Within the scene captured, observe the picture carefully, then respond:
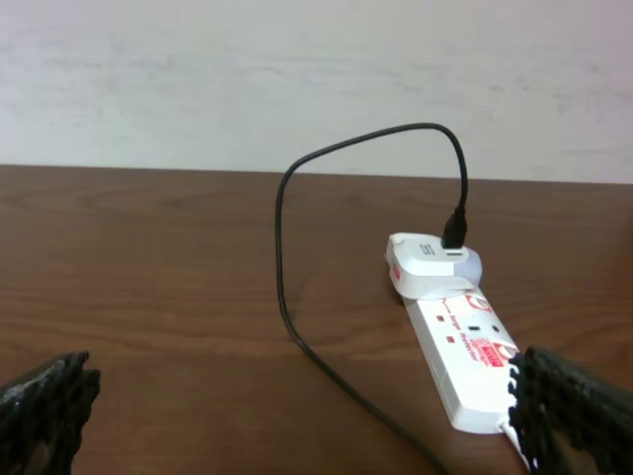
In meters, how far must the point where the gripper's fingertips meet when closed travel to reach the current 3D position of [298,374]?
0.221

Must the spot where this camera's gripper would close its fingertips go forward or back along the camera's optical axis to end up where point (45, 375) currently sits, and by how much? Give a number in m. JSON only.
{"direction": "back", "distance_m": 0.021}

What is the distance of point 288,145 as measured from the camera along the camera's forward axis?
599mm

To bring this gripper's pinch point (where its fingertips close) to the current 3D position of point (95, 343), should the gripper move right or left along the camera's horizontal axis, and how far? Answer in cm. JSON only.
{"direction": "left", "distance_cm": 16.6}

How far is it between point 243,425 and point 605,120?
635mm

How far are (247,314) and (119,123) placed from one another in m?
0.365

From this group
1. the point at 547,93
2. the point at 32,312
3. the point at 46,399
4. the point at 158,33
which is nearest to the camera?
the point at 46,399

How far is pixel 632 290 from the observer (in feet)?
1.406

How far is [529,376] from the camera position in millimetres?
92

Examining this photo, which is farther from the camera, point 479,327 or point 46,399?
point 479,327

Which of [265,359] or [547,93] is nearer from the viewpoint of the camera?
[265,359]

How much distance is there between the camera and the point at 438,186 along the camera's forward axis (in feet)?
1.984

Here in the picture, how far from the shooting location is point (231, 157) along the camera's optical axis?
1.974 ft

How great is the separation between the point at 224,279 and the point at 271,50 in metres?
0.307

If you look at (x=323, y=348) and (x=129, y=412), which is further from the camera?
(x=323, y=348)

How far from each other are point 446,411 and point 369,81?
423 millimetres

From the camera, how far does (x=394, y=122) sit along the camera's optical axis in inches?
23.37

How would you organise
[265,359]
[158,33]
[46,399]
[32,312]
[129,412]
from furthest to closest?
[158,33] → [32,312] → [265,359] → [129,412] → [46,399]

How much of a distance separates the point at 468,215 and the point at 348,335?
27.4 cm

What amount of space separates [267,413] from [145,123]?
44.2 centimetres

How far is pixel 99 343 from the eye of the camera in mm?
321

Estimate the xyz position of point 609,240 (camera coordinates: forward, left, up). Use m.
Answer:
(0.510, -0.338, -0.004)

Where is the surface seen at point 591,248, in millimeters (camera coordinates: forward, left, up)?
(492, -306, -12)

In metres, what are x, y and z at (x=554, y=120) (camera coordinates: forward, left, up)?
(0.611, -0.330, 0.163)

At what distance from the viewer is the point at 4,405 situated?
64 millimetres

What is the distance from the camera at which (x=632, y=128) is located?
24.60 inches

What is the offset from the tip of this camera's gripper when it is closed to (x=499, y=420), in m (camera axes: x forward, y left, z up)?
(0.172, -0.117, -0.077)
